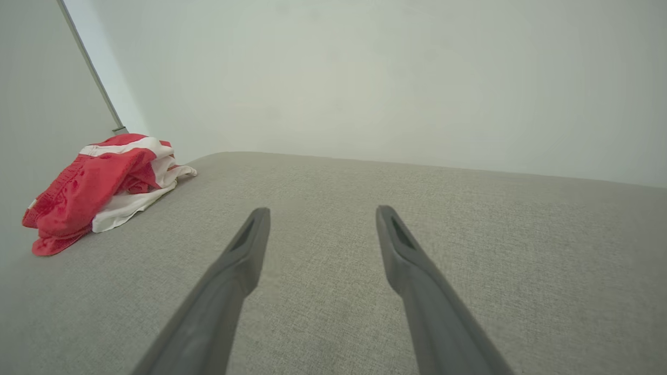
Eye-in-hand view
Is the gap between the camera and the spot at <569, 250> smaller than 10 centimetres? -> No.
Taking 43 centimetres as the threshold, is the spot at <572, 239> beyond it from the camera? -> No.
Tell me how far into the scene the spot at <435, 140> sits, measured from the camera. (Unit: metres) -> 0.549 metres.
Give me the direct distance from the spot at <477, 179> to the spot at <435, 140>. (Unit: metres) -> 0.230 metres.
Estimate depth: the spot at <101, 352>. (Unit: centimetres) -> 19.2 centimetres.
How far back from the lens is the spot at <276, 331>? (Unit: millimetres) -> 181 millimetres.
